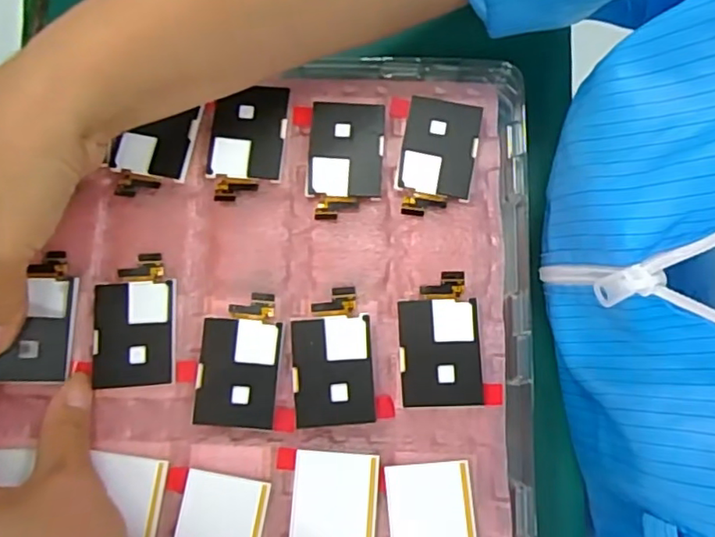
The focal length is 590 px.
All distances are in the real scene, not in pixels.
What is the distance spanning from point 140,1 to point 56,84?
0.140ft

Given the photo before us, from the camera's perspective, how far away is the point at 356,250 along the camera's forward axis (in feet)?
0.872

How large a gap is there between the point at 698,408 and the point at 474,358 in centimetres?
8.7

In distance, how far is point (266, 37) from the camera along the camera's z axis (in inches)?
9.41

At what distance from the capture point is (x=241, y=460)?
25.1cm

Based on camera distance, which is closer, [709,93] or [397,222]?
[709,93]

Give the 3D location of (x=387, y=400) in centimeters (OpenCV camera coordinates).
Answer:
(1.3, 5.7, 25.5)

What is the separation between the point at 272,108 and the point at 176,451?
0.529ft

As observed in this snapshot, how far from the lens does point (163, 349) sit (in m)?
0.256

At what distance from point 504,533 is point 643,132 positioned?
0.543 ft

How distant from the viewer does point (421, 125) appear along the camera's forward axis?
277mm

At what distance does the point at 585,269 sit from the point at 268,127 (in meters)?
0.155

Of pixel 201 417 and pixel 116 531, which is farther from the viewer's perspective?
pixel 201 417

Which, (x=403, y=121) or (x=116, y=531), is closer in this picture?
(x=116, y=531)

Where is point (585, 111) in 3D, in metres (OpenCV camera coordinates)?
(0.091, -0.063, 0.236)

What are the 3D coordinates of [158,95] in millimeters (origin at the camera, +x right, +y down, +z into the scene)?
(-76, -66, 226)

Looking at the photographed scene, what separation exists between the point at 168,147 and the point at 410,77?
123 mm

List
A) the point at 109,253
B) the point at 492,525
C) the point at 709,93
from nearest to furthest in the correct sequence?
1. the point at 709,93
2. the point at 492,525
3. the point at 109,253

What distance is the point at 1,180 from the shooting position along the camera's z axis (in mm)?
196

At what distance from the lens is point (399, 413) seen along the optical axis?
0.838 feet

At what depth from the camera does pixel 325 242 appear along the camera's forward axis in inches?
10.50

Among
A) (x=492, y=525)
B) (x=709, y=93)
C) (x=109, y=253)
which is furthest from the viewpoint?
(x=109, y=253)

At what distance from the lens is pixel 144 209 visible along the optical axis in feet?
0.888
